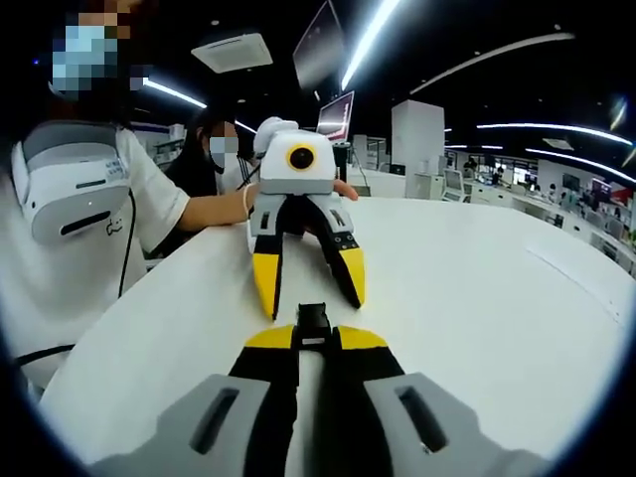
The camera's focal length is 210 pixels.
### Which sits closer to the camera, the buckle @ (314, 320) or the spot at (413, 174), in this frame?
buckle @ (314, 320)

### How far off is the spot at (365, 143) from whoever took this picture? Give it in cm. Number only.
515.1

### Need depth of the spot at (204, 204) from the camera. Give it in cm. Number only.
37.2

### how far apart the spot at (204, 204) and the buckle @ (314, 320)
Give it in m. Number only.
0.347

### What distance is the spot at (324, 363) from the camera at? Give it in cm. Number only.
11.2

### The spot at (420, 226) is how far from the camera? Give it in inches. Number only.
14.6

